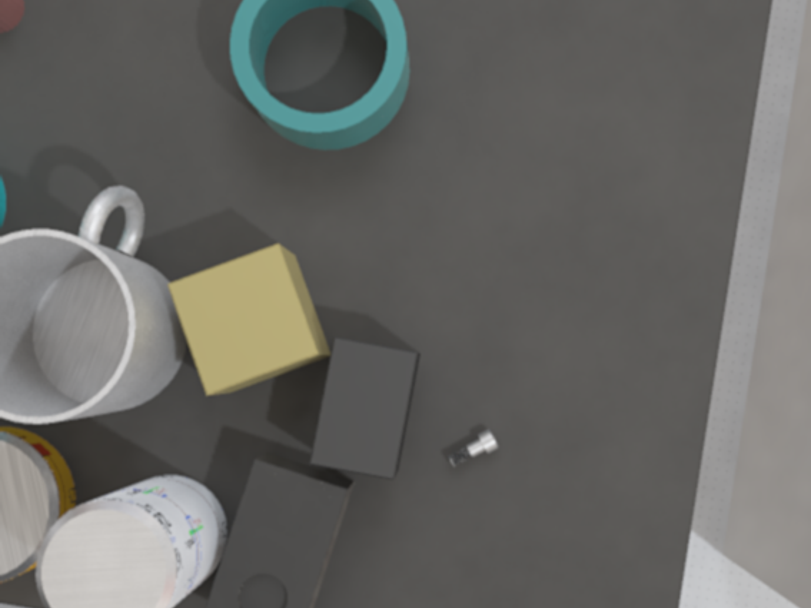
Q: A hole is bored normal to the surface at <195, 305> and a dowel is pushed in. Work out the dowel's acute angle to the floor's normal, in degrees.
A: 0°
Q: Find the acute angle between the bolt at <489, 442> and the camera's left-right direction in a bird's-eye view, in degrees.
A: 28°
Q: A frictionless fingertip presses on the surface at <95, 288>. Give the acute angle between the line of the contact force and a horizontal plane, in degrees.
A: 90°
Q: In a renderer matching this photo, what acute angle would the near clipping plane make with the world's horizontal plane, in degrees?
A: 4°
